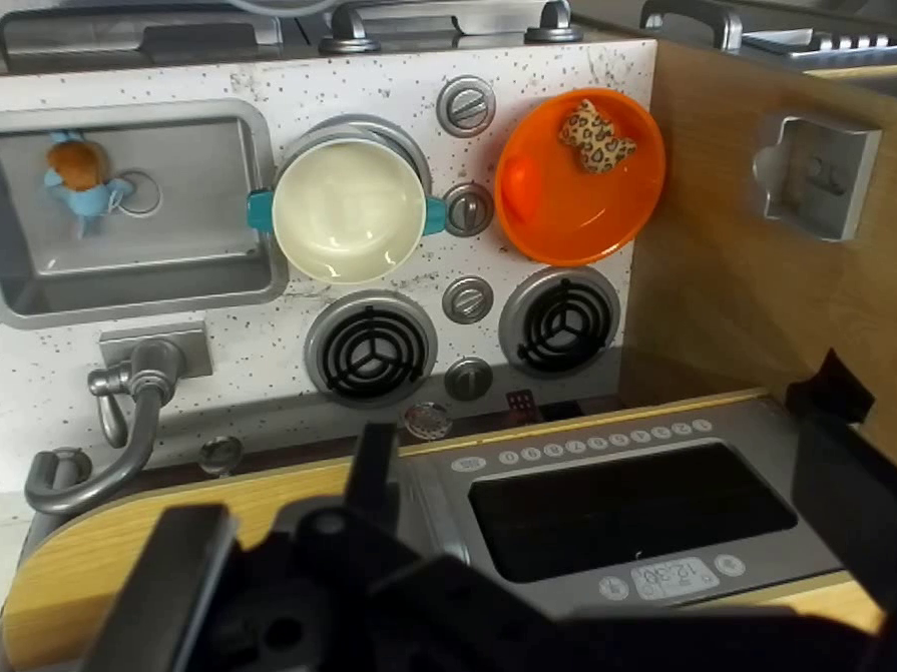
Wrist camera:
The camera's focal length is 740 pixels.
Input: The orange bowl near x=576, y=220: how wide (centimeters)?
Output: 15.9 centimeters.
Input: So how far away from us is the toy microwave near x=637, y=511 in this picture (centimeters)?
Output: 48.7 centimeters.
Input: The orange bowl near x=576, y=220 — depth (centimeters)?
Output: 70.7 centimeters.
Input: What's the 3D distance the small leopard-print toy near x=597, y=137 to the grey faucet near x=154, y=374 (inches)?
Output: 17.7 inches.
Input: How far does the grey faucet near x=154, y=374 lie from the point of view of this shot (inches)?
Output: 25.7 inches.
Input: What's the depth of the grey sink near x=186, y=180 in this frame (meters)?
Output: 0.678 meters.
